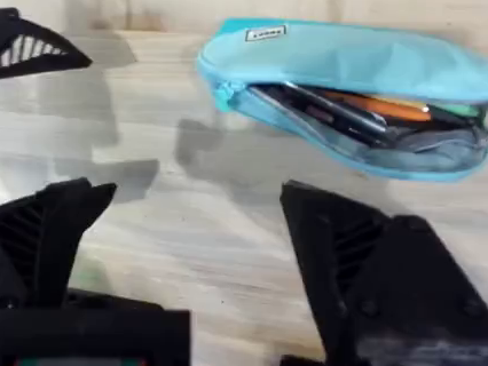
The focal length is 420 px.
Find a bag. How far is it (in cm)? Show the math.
Location: (362, 64)
Opposite edges: (197, 64), (485, 121)
Apparent size = sqrt((485 - 197)^2 + (121 - 64)^2) = 294 px
Physical size: about 22.1 cm
Depth = focal length * physical size / apparent size = 420 * 22.1 / 294 = 31.6 cm
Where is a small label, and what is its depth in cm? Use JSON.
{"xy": [264, 33], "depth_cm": 33.5}
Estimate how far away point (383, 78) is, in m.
0.28
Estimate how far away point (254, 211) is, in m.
0.41
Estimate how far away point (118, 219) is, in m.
0.45
